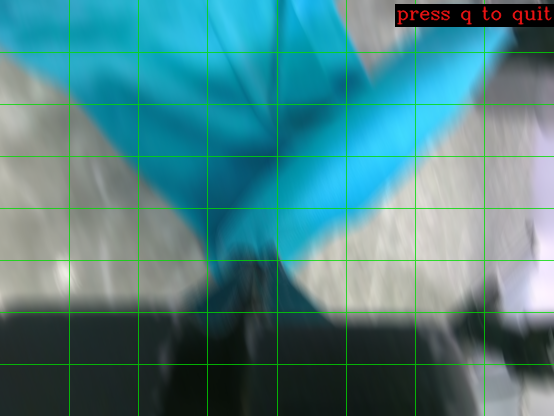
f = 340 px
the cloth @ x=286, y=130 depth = 254 mm
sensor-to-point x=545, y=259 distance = 721 mm
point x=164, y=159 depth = 218 mm
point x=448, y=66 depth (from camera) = 172 mm
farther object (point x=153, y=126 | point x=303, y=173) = point x=153, y=126
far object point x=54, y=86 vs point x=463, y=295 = point x=463, y=295
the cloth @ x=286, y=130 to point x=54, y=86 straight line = 147 mm
